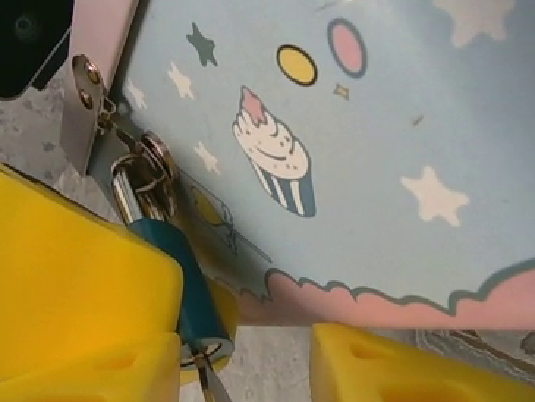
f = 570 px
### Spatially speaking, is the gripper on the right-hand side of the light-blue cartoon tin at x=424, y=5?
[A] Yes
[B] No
B

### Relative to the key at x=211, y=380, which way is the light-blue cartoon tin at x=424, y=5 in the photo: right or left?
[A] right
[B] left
A

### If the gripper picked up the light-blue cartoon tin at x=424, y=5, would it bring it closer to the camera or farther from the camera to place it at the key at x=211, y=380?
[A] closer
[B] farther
B

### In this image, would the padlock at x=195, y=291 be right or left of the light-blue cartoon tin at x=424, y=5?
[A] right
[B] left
B

